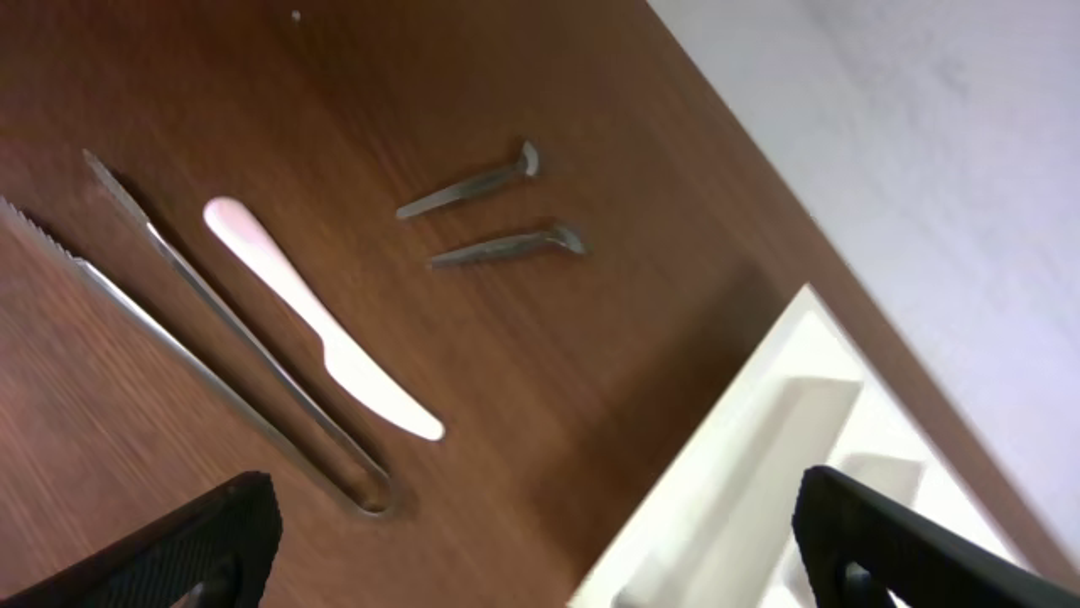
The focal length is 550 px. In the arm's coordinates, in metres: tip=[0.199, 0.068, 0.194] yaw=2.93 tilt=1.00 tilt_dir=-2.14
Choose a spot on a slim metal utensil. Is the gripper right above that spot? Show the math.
Slim metal utensil: pixel (515, 245)
Spot straight below the gripper: (327, 540)
Gap right in the image ≈ 0.092 m
Gap up in the image ≈ 0.192 m
Image right, in the arm's axes = (cos(yaw), sin(yaw)) = (cos(2.93), sin(2.93)) = (-0.978, 0.210)
Image up, in the arm's axes = (-sin(yaw), cos(yaw)) = (-0.210, -0.978)
Move = gap right · image right + gap up · image up = 0.092 · (-0.978, 0.210) + 0.192 · (-0.210, -0.978) = (-0.130, -0.168) m
New position = tip + move = (0.199, 0.068) + (-0.130, -0.168) = (0.069, -0.100) m
Distance to move = √((-0.130)² + (-0.168)²) = 0.212 m
Lined up (within 0.02 m)? 0.212 ≥ 0.02, so no
